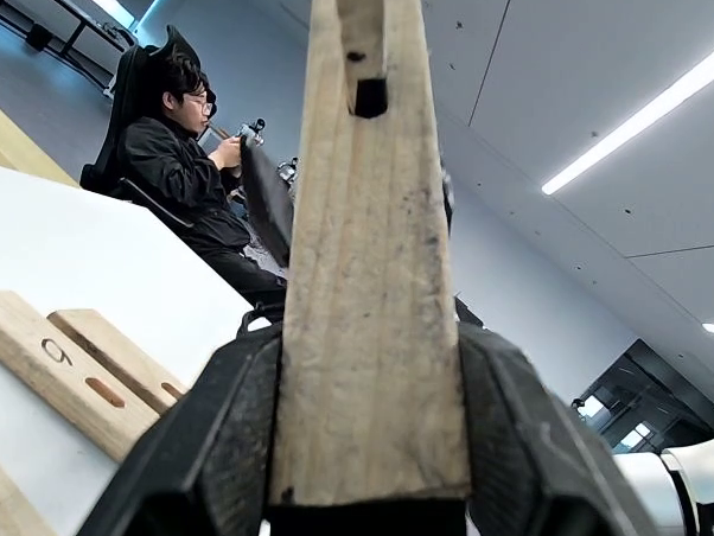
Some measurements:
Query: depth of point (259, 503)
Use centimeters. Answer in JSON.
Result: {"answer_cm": 6.4}
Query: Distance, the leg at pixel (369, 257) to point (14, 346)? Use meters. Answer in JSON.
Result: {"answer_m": 0.285}
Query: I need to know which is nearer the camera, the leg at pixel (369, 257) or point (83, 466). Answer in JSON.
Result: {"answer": "leg at pixel (369, 257)"}
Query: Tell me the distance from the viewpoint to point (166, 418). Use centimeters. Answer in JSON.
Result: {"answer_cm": 5.9}
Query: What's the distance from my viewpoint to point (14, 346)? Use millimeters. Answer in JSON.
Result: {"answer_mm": 241}
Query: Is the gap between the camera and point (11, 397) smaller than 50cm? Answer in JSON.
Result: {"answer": true}
